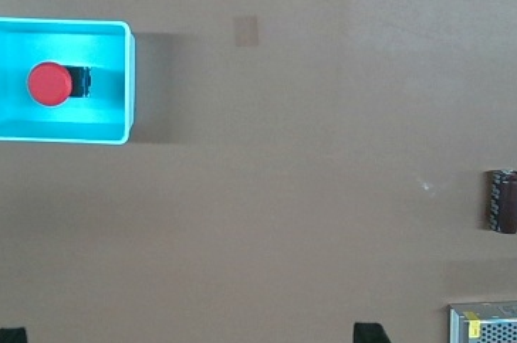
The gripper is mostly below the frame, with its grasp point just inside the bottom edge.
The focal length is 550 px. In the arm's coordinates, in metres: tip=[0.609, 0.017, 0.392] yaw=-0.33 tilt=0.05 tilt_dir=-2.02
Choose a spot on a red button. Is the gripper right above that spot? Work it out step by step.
Red button: at (49, 78)
Going straight down, the gripper lands at: (221, 135)
Error right in the image ≈ -0.148 m
Error up in the image ≈ 0.066 m
Image right, in the arm's axes = (cos(yaw), sin(yaw)) = (cos(-0.33), sin(-0.33)) = (0.946, -0.324)
Image up, in the arm's axes = (-sin(yaw), cos(yaw)) = (0.324, 0.946)
Move = error right * image right + error up * image up = -0.148 * (0.946, -0.324) + 0.066 * (0.324, 0.946) = (-0.119, 0.110) m
New position = tip + move = (0.609, 0.017) + (-0.119, 0.110) = (0.490, 0.127) m
Length of the move = sqrt((-0.119)^2 + 0.110^2) = 0.162 m
Lined up (within 0.02 m)? 0.162 >= 0.02, so no
